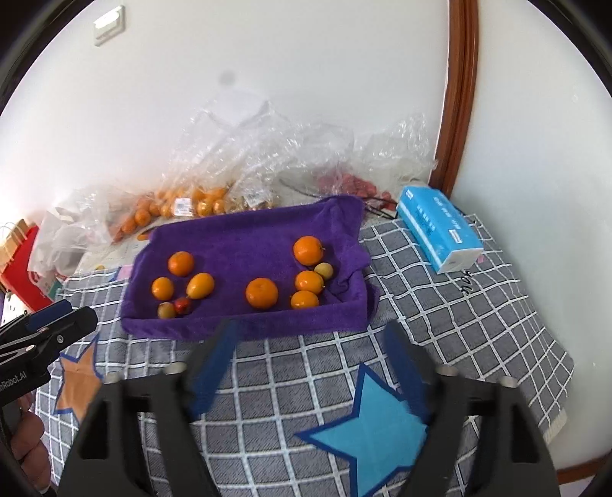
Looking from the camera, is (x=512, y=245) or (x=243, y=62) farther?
(x=512, y=245)

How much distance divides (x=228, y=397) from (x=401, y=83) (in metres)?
0.648

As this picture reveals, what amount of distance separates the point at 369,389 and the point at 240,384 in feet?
0.467

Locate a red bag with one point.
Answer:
[19,267]

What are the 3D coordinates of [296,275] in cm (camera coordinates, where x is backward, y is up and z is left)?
(-32.8, -2.1, 1.9)

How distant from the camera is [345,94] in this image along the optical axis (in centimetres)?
40.6

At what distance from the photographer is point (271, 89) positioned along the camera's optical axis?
379 millimetres

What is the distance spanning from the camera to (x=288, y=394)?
22.3 cm

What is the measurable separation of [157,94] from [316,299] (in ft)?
1.685

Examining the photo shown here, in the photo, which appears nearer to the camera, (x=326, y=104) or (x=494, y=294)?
(x=494, y=294)

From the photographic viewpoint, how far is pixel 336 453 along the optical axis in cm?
17.1

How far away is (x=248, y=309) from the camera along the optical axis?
29.4cm

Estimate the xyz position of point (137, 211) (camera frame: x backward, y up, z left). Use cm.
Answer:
(-41.9, 11.1, 39.0)

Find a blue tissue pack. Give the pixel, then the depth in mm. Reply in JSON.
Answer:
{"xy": [438, 233], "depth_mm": 306}

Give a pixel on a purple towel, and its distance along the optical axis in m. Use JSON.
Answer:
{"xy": [244, 233], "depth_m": 0.394}

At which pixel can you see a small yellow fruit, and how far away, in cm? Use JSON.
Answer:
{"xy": [323, 270], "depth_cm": 31.3}

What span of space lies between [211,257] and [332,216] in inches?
8.07

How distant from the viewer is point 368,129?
0.468 m

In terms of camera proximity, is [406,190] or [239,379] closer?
[239,379]

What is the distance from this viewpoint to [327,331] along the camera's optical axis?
271 mm

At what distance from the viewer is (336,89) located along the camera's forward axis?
0.396 m
